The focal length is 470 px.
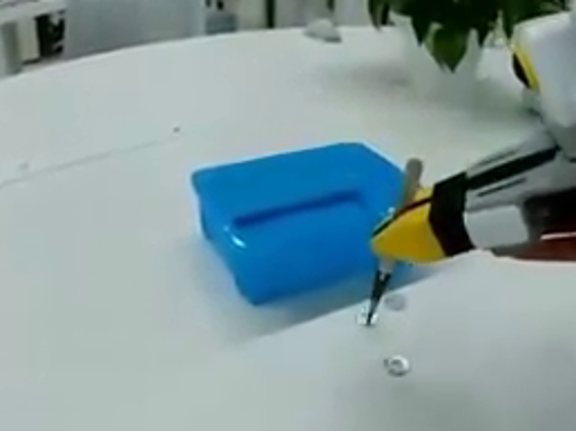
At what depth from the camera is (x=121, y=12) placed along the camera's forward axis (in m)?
1.40

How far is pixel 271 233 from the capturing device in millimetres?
403

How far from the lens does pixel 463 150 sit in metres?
0.59

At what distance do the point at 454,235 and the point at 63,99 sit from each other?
712 millimetres

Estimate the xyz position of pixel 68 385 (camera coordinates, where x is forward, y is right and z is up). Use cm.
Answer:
(26.6, -14.3, -10.6)

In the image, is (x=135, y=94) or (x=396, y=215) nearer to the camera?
(x=396, y=215)

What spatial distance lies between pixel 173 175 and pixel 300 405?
1.015 feet

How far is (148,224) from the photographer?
42.0 cm

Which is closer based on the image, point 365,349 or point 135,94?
point 365,349

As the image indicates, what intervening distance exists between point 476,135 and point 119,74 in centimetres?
63.3

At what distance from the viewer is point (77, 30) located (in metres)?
1.36

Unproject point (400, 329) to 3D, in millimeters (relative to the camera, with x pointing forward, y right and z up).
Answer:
(319, 80, -79)

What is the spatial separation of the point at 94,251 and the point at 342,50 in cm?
78.0

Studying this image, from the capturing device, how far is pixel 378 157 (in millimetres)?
426

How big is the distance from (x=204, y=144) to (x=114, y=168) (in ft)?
0.37

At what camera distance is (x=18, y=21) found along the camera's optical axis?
223.4 cm

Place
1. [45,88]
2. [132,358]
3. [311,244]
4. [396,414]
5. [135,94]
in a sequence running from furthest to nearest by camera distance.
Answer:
[45,88], [135,94], [311,244], [132,358], [396,414]

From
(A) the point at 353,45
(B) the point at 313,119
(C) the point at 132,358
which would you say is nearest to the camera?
(C) the point at 132,358

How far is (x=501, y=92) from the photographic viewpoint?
0.84 meters

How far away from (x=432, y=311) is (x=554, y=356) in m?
0.10

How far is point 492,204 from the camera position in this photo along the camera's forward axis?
217 mm

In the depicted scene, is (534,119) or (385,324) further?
(534,119)

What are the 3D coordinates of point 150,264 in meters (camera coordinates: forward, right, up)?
(0.371, -0.112, -0.039)
